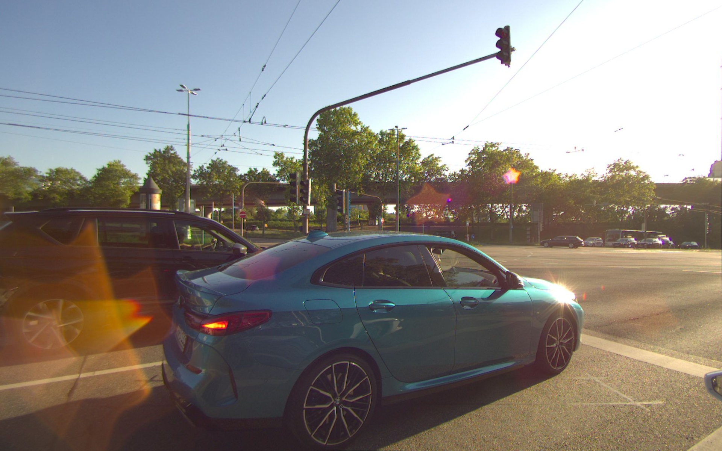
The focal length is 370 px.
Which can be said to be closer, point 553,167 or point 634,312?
point 634,312

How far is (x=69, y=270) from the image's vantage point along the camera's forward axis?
4229 mm

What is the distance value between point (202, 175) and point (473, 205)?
175ft

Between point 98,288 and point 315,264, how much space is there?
3358 mm

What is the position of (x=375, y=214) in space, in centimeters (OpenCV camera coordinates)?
(174, -202, 5586)

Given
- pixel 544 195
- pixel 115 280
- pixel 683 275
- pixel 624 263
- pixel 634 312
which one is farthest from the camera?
pixel 544 195

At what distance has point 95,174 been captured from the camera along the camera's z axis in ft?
239

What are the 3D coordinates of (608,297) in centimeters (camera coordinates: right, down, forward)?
(548, 148, 829)

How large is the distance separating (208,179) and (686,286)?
2932 inches

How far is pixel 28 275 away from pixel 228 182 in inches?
2937

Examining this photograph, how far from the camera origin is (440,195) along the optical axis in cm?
7742

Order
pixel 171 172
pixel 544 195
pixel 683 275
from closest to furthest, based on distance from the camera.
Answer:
1. pixel 683 275
2. pixel 544 195
3. pixel 171 172

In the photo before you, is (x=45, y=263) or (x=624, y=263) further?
(x=624, y=263)

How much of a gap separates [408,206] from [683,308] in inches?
2826

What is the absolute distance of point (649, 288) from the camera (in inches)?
382

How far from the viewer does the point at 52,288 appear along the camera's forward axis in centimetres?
426

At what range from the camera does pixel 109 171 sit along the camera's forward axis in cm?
7437

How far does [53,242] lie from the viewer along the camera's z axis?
4.24 metres

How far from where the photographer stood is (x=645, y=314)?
6.67 m

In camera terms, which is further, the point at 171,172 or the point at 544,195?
the point at 171,172

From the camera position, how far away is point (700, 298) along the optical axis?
8.30m

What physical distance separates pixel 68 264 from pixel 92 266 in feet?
0.78

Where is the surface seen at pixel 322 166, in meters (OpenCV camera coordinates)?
(-6.09, -8.74, 54.26)
